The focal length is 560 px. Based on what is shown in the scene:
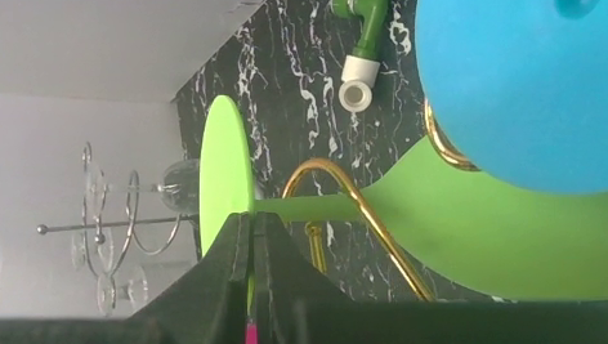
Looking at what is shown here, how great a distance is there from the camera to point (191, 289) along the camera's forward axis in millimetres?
90

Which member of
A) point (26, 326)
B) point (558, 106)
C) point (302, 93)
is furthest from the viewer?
point (302, 93)

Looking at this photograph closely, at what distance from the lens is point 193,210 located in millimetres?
684

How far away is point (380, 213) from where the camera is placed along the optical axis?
192 mm

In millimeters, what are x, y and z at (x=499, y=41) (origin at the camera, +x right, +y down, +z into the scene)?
(39, -27, 116)

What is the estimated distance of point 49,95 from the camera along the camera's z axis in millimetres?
987

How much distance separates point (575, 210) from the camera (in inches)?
7.06

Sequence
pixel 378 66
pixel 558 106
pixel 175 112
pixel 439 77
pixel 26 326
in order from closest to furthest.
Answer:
pixel 26 326
pixel 558 106
pixel 439 77
pixel 378 66
pixel 175 112

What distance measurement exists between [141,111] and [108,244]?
364 millimetres

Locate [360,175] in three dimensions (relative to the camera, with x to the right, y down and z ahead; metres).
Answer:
(0.063, 0.004, 0.656)

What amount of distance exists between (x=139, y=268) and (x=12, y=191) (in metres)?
0.372

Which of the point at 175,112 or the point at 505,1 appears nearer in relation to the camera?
the point at 505,1

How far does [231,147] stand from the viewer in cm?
17.7

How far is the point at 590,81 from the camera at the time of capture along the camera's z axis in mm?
101

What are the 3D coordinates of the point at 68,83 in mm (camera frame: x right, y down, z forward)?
(-419, -158, 959)

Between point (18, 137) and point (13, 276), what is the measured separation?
24.0 centimetres

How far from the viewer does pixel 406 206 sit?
7.51 inches

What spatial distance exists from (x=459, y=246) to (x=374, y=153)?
0.450 meters

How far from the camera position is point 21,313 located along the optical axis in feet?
2.848

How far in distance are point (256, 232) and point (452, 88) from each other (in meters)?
0.053

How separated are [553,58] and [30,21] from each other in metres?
0.811

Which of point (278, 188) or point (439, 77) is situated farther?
point (278, 188)
